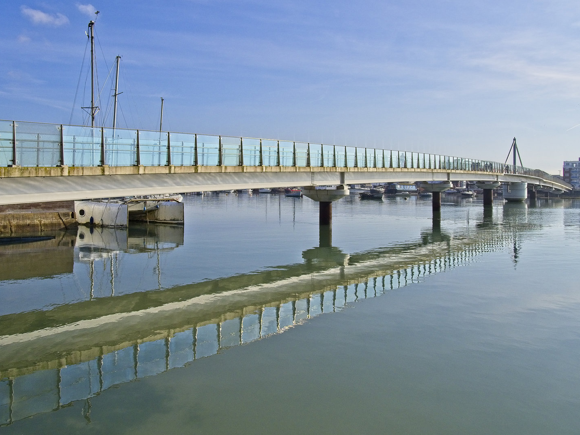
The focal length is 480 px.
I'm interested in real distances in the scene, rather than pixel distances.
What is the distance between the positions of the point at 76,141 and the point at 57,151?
89cm

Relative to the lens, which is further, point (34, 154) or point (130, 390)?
point (34, 154)

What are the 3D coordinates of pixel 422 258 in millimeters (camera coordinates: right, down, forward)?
(7306, 2246, 26703)

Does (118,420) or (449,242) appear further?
(449,242)

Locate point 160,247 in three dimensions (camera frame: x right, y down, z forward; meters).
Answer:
(-8.46, 1.98, 31.70)

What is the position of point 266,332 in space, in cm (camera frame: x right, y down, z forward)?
(-66, 319, 1337)

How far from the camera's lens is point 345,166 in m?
37.1

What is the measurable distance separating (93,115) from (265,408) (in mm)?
44012

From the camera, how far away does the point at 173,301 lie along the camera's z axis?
17.2 m

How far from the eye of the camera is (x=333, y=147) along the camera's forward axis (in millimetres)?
35521

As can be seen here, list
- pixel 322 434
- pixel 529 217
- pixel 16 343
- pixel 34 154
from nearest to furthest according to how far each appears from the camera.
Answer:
pixel 322 434 < pixel 16 343 < pixel 34 154 < pixel 529 217

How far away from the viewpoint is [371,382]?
9979mm

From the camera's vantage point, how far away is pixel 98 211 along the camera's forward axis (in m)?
47.3

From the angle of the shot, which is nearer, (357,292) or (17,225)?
(357,292)

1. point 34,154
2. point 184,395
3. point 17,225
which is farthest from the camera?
point 17,225

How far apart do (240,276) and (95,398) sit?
40.0 feet

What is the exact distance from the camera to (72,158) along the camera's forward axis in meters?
19.1

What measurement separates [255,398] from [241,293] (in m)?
9.07

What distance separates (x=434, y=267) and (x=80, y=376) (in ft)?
57.4

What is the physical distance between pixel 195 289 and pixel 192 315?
3.74 meters

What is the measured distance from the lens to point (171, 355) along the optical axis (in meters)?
11.7

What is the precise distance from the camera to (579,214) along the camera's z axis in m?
65.4

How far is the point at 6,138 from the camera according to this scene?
16985 millimetres
